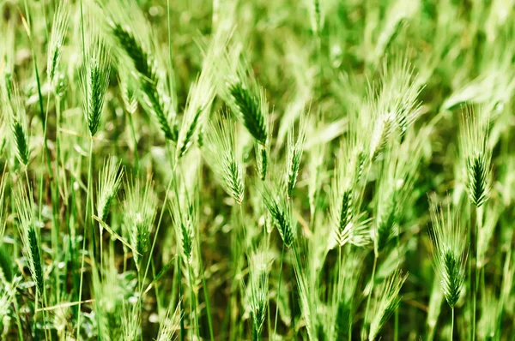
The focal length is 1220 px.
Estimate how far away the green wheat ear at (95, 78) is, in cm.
122.9
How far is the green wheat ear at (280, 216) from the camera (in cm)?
124.1
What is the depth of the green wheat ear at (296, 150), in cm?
123.5
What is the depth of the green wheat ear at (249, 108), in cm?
120.8
